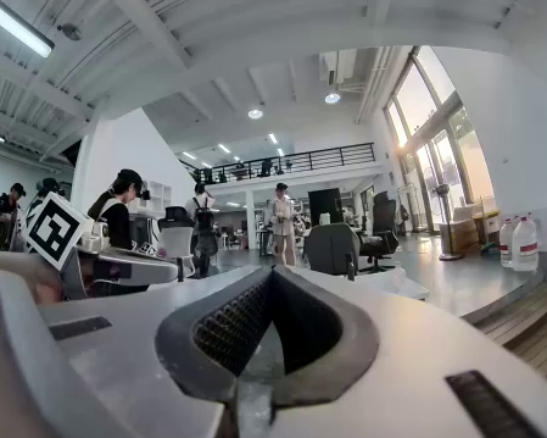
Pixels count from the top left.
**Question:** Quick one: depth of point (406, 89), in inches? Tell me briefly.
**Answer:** The camera sees point (406, 89) at a depth of 141.4 in.

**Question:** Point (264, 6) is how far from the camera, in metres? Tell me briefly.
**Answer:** From the viewpoint of this photo, point (264, 6) is 0.875 m away.

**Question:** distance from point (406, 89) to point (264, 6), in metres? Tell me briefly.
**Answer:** The distance separating point (406, 89) and point (264, 6) is roughly 5.017 m.

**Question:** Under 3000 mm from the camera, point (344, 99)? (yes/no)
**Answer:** No.

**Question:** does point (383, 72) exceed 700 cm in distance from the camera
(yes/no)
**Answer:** No.

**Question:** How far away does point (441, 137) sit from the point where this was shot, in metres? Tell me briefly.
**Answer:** From the viewpoint of this photo, point (441, 137) is 2.909 m away.

